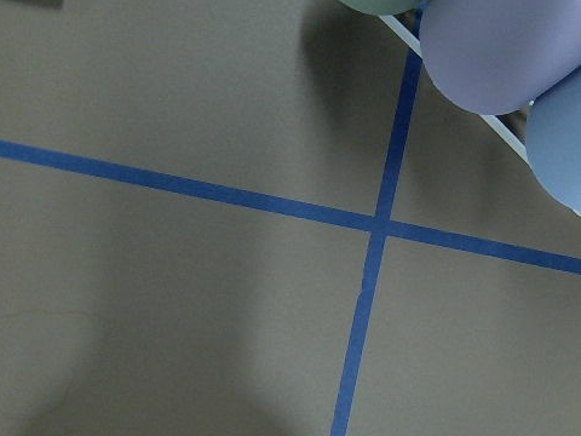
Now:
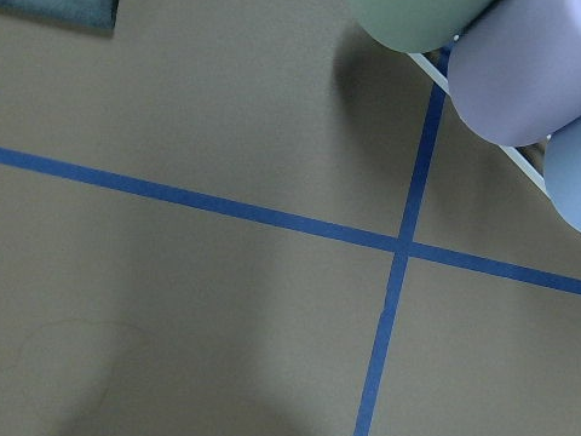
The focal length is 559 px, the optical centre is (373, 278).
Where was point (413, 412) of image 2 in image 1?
[395, 399]
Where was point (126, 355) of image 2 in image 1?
[90, 347]
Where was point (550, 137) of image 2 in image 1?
[532, 103]
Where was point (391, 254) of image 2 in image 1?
[368, 234]
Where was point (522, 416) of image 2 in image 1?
[509, 400]
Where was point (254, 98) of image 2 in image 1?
[217, 70]
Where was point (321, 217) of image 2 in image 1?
[292, 196]
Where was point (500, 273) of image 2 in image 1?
[484, 251]
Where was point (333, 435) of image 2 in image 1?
[311, 425]
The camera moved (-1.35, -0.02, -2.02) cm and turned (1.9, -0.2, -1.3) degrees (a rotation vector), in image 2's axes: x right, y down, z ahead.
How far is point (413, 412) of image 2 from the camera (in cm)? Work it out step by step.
In image 1: (395, 399)
Lens distortion: small
Corrected for the turn = (395, 399) rotated by (-1.9, 0.2, 1.3) degrees = (394, 419)
Parallax in x = 394 - 413 = -19 px
Pixels from centre = 394 - 373 = 21 px
Depth = (focal length * move right - pixels from centre * move ahead) / parallax = (559 * (-1.35) - 21 * (-2.02)) / (-19) = (-754.65 - (-42.42)) / (-19) = -712.23 / (-19) = 37.5 cm
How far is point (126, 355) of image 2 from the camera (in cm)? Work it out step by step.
In image 1: (90, 347)
Lens distortion: small
Corrected for the turn = (90, 347) rotated by (-1.9, 0.2, 1.3) degrees = (89, 359)
Parallax in x = 89 - 126 = -37 px
Pixels from centre = 89 - 373 = -284 px
Depth = (focal length * move right - pixels from centre * move ahead) / parallax = (559 * (-1.35) - (-284) * (-2.02)) / (-37) = (-754.65 - 573.68) / (-37) = -1328.33 / (-37) = 35.9 cm
